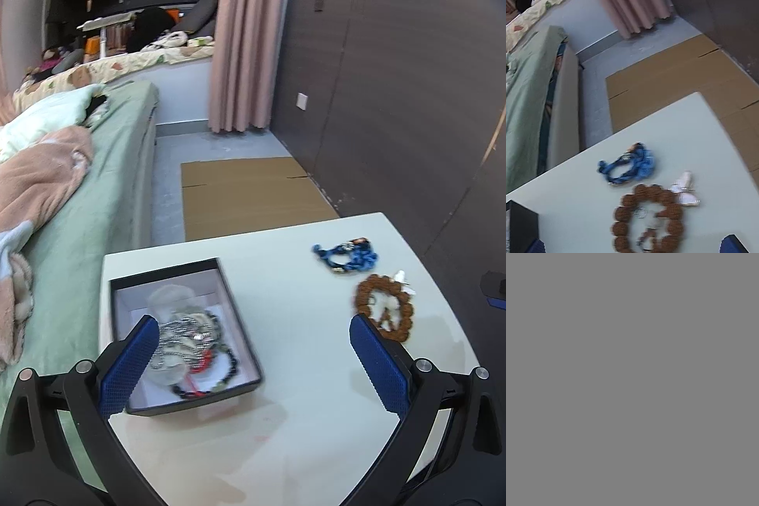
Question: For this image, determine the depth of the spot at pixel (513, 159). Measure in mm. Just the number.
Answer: 524

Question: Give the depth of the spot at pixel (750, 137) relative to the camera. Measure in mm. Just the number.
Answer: 711

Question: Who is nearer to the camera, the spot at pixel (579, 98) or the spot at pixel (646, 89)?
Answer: spot at pixel (646, 89)

